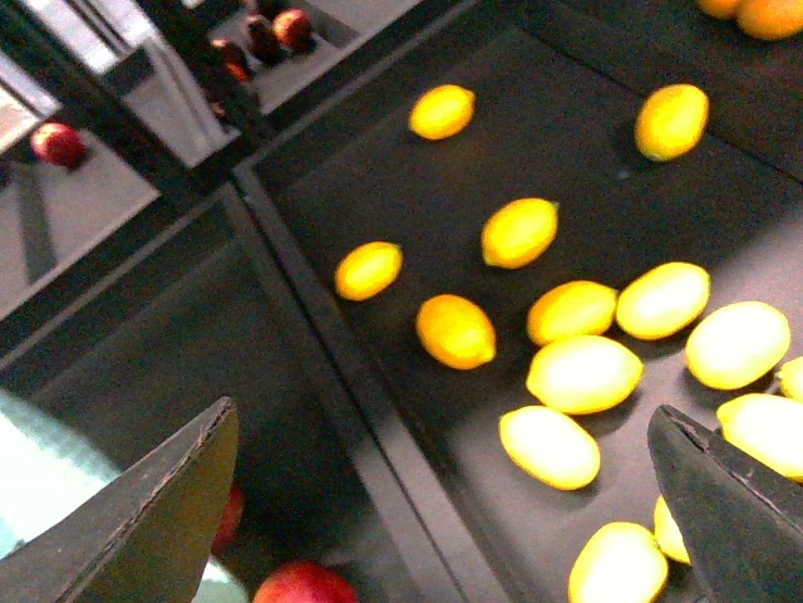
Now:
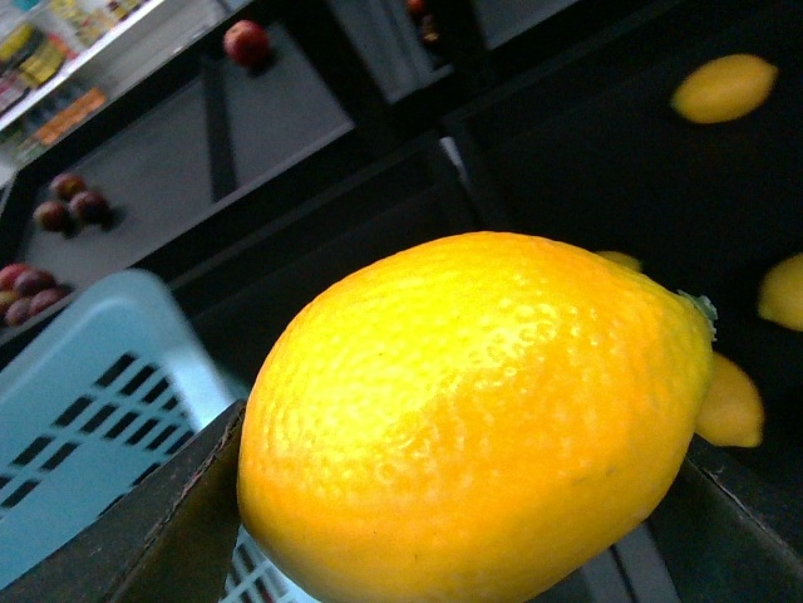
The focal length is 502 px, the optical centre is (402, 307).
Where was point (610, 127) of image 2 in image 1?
[373, 155]
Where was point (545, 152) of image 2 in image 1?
[326, 184]
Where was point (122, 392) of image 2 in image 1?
out of view
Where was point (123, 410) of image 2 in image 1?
out of view
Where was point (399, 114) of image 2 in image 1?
[198, 175]
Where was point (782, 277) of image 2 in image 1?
[490, 230]
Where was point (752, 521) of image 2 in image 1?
on the gripper
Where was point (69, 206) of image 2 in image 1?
out of view
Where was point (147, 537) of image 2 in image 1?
on the gripper
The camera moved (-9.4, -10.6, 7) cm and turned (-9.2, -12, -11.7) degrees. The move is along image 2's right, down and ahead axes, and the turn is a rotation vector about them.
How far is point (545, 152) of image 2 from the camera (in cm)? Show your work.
Match in image 1: (326, 184)
Lens distortion: small
Without the rotation = (326, 184) rotated by (9.2, 12, 11.7) degrees = (466, 92)
Disparity in x = 466 - 545 = -79 px
Pixels from centre = 466 - 402 = 64 px
Depth = (focal length * move right - pixels from centre * move ahead) / disparity = (502 * (-9.4) - 64 * 7) / (-79) = (-4718.8 - 448) / (-79) = -5166.8 / (-79) = 65.4 cm
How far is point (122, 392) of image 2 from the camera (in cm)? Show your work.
Match in image 1: out of view, so can't triangulate
Depth by eye ~ 27.2 cm
